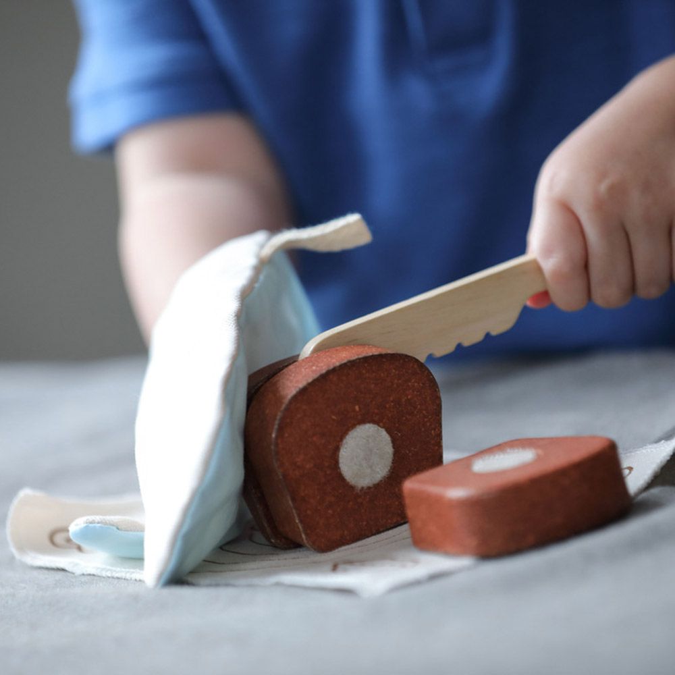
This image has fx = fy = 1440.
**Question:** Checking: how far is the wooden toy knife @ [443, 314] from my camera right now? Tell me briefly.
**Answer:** Looks like 46.3 centimeters.

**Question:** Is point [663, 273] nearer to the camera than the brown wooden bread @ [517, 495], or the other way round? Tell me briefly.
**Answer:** the brown wooden bread @ [517, 495]

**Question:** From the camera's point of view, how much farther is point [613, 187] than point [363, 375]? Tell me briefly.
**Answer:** Just about 9.4 centimeters.

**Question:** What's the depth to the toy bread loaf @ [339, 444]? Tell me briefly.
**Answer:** The depth is 40.9 centimeters.

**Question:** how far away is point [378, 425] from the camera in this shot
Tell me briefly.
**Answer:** That's 41.5 centimeters.

